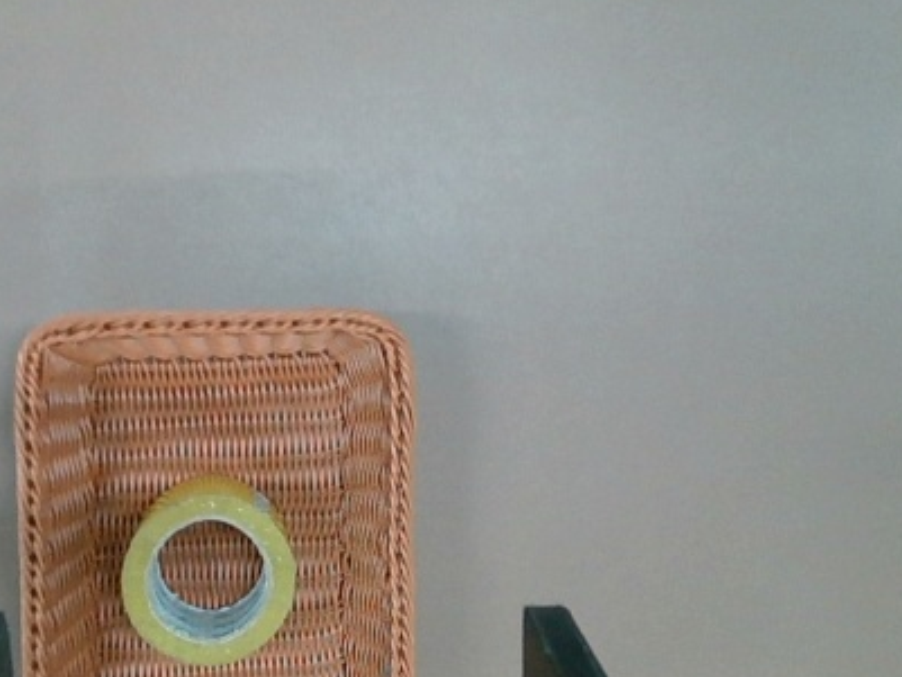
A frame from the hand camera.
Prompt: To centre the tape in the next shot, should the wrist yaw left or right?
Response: Left.

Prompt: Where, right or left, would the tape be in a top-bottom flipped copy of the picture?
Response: Left.

